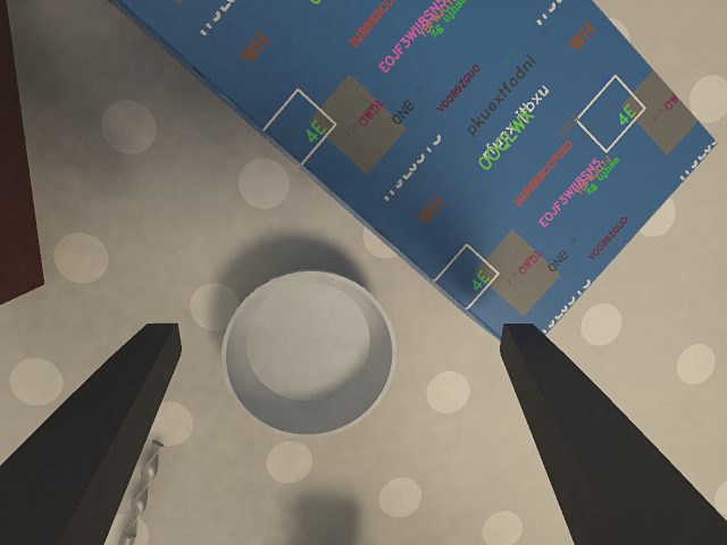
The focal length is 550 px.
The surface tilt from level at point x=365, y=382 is 60 degrees.
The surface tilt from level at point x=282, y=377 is 0 degrees.
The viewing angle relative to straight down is 13 degrees.
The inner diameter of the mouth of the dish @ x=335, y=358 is 2 in.
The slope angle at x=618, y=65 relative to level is 0 degrees.
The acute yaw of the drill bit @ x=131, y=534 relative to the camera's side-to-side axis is 70 degrees.
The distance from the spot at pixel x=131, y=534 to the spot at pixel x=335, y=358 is 4 in.
